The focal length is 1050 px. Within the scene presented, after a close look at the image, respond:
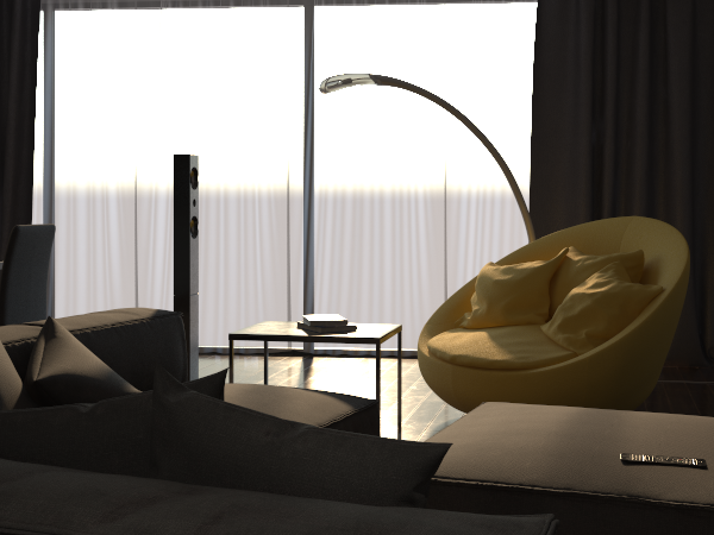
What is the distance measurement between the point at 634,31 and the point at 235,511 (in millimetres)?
5918

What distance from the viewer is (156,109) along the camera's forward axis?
743 centimetres

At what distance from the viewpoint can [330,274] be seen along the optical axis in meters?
7.33

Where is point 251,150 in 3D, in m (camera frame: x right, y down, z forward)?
(-0.74, -0.82, 7.34)

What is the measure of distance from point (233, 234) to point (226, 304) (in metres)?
0.49

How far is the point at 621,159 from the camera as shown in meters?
6.73

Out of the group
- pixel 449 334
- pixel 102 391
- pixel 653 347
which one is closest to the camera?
pixel 102 391

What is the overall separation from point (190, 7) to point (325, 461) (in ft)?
20.5

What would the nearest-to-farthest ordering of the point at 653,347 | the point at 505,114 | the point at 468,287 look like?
the point at 653,347 < the point at 468,287 < the point at 505,114

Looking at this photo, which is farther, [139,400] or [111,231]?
[111,231]

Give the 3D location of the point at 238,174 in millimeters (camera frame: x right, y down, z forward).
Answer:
(-833, -660, 7377)

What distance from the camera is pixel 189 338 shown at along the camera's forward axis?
14.2ft

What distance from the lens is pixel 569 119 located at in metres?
6.69

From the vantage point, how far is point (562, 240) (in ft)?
18.5

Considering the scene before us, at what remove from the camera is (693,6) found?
21.3 ft

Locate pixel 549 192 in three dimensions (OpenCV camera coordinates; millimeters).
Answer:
(1245, -490, 6731)

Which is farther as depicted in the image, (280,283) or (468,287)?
(280,283)

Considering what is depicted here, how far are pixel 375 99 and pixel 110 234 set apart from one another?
82.9 inches

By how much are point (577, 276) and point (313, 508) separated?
397 centimetres

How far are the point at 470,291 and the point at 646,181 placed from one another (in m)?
1.68

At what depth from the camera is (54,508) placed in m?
1.38

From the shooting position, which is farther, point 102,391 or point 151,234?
point 151,234

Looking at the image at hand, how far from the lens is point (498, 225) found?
280 inches
